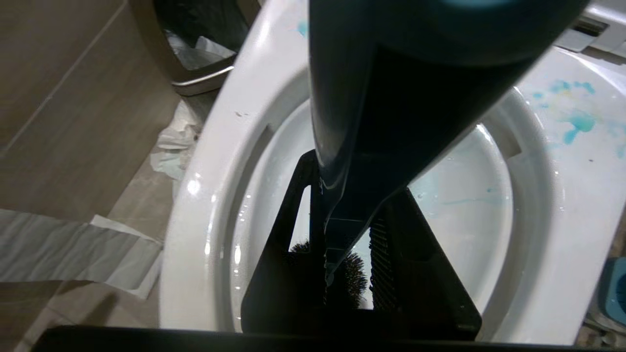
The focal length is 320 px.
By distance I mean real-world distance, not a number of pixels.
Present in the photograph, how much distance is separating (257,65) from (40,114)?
385 mm

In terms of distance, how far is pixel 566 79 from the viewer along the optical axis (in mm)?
297

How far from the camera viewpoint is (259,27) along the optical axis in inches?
12.35

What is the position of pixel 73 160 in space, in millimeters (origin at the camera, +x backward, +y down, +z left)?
(-548, -27, 426)

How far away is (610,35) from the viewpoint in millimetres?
284

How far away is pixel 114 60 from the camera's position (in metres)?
0.541

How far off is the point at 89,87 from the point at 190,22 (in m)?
0.208

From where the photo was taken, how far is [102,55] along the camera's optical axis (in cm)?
51.5

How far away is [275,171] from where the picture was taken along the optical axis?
36.0 centimetres

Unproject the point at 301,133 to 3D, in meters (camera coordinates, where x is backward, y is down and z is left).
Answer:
(-0.375, -0.050, 0.016)

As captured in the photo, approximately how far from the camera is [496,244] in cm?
33.8

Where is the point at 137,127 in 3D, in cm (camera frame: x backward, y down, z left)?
(-66.1, -10.2, 37.5)

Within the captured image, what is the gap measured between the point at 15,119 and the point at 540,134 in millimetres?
645

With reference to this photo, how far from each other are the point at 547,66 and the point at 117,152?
0.716m

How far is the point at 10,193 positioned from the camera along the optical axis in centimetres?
46.9

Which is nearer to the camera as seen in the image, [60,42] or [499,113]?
[499,113]

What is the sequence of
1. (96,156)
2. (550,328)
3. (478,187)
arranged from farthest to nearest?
(96,156)
(478,187)
(550,328)

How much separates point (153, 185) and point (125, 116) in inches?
7.09

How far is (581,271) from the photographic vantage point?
0.258 meters

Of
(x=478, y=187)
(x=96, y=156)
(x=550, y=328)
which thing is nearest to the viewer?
(x=550, y=328)

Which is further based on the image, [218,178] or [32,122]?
[32,122]

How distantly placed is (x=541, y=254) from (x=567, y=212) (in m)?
0.043
